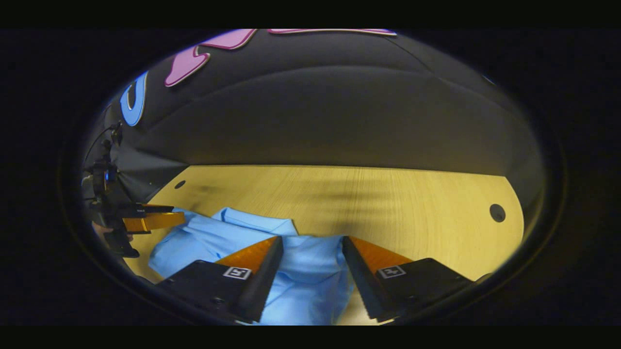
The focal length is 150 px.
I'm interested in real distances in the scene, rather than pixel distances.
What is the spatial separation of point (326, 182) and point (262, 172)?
17.4cm

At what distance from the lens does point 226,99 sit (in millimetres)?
184

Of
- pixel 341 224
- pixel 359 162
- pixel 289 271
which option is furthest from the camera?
pixel 359 162

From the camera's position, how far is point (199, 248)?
7.11 inches

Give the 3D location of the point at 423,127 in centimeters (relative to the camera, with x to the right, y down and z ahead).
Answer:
(19.0, -11.2, 16.6)

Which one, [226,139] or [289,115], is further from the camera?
[226,139]

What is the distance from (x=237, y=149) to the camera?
329 mm

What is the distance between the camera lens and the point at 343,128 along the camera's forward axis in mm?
225

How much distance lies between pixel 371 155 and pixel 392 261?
9.30 inches

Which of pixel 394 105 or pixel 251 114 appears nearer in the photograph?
pixel 394 105

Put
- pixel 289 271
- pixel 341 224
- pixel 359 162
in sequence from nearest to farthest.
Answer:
pixel 289 271
pixel 341 224
pixel 359 162

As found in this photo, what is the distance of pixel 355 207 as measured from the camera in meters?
0.228

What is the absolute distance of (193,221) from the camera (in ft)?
0.769

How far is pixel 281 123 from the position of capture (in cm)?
23.7

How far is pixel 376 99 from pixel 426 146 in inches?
5.67

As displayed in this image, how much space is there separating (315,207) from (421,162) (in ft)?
0.816

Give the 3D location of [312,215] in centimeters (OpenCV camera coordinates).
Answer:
(0.3, 5.4, 23.7)

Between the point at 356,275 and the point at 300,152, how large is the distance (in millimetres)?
278

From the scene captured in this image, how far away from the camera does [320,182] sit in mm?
293

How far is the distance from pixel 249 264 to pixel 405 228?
0.206 m

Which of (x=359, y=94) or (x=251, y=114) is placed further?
(x=251, y=114)

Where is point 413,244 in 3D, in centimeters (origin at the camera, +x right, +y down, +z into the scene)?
(14.5, 9.4, 14.9)

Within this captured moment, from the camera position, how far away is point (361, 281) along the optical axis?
0.255ft
